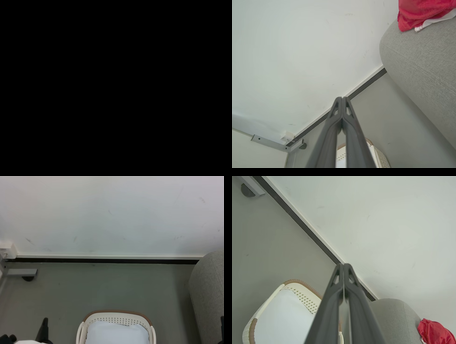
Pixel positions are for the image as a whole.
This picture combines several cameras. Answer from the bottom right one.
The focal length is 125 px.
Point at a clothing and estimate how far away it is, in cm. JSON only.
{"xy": [436, 334], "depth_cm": 52.4}
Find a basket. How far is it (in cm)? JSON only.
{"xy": [299, 283], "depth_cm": 43.8}
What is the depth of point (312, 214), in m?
0.74
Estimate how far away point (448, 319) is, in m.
1.01
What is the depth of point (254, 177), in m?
0.66
